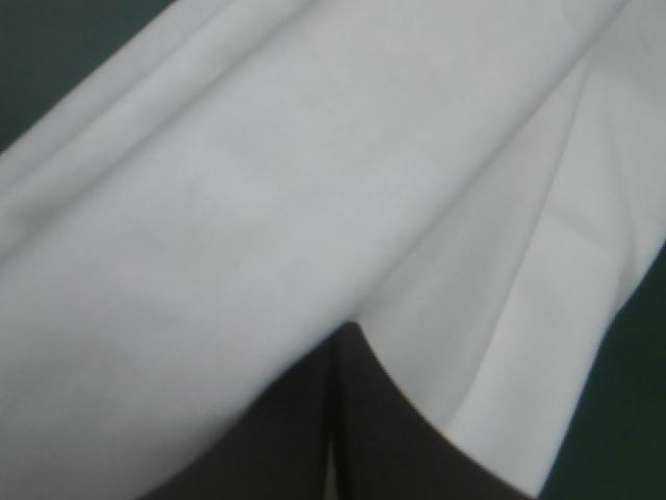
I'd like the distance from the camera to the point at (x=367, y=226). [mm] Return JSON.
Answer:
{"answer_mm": 115}
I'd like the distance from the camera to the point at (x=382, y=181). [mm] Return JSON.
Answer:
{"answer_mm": 117}
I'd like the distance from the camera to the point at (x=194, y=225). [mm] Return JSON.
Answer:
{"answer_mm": 104}
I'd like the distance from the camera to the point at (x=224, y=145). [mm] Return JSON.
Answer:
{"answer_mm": 108}
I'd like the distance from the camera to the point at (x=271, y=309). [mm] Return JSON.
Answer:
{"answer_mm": 105}
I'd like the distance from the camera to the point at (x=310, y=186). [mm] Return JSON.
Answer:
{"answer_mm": 112}
